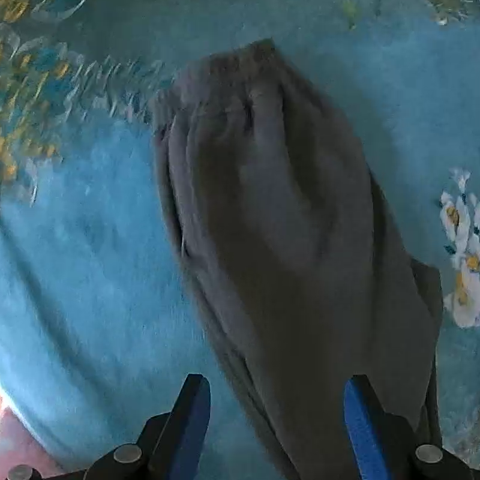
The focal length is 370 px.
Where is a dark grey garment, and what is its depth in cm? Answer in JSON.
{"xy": [304, 282], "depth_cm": 30.7}
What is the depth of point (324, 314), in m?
0.313
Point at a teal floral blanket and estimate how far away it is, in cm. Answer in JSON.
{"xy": [60, 11], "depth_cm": 22.9}
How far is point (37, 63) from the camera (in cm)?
23.0
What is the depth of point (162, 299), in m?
0.292
